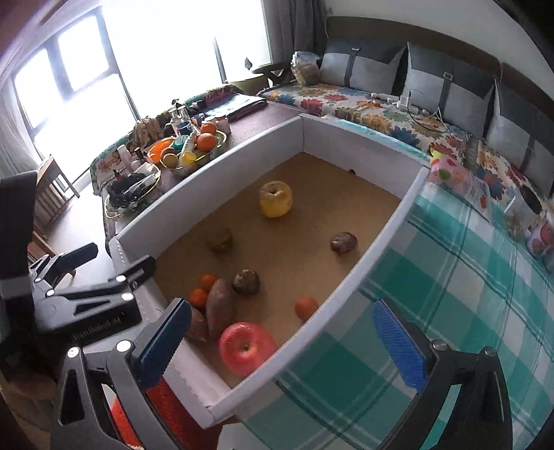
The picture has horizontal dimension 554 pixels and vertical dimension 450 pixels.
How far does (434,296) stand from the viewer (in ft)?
0.86

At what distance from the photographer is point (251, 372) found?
0.666ft

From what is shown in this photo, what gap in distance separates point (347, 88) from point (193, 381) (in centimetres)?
150.4

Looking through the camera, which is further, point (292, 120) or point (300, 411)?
point (292, 120)

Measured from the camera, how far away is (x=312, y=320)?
7.01 inches

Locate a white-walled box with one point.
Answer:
(374,242)

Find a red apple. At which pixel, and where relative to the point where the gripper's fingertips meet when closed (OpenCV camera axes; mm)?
[246,348], offset (-40, 89, 89)

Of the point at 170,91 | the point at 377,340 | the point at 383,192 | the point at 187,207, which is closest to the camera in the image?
the point at 377,340

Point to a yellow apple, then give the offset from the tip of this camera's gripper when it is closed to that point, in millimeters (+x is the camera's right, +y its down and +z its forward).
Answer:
(275,199), offset (-9, -98, 211)

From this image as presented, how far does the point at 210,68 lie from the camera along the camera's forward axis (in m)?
2.20

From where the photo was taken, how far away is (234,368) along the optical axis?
0.20 meters

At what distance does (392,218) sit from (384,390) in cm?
22.5

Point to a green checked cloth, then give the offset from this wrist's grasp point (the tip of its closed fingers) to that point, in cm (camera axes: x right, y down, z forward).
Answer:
(450, 312), offset (26.6, 8.0, 11.2)

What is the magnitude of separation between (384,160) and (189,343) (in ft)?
1.47

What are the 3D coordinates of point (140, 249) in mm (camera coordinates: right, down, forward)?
(-244, 20, 314)

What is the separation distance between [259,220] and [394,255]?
0.24 meters

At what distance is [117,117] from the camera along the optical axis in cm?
170.5

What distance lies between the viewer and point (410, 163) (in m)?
0.31

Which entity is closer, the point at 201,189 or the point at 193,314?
the point at 193,314

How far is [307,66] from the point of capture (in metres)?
1.05

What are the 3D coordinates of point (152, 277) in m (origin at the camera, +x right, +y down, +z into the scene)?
(-0.230, 0.072, 0.330)
